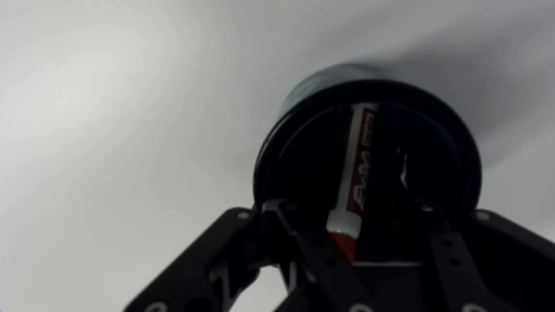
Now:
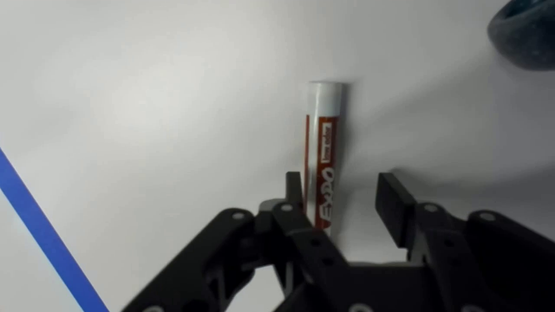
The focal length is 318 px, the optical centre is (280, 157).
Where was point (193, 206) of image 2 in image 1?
[102, 288]
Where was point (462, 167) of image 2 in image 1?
hidden
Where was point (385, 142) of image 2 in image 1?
hidden
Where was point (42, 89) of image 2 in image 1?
out of view
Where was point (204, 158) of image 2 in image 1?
[103, 259]
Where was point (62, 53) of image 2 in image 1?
out of view
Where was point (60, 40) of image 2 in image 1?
out of view
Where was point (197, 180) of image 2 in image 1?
[100, 272]
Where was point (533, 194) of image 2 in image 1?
hidden
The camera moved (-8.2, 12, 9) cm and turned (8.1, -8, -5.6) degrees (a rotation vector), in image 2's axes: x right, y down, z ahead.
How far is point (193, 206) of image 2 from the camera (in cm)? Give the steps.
In image 1: (102, 288)
Lens distortion: small
Corrected for the turn = (102, 288) rotated by (-8.1, 8, 5.6) degrees = (133, 316)
Shift in y = 316 - 206 = 110 px
Pixels from centre = 316 - 157 = 159 px
Depth = (focal length × move down - pixels from centre × move ahead) / shift = (318 × 12 - 159 × 9) / 110 = (3816 - 1431) / 110 = 2385 / 110 = 21.7 cm
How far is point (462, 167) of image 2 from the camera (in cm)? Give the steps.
In image 1: hidden, so can't triangulate
Depth by eye ≈ 17.4 cm
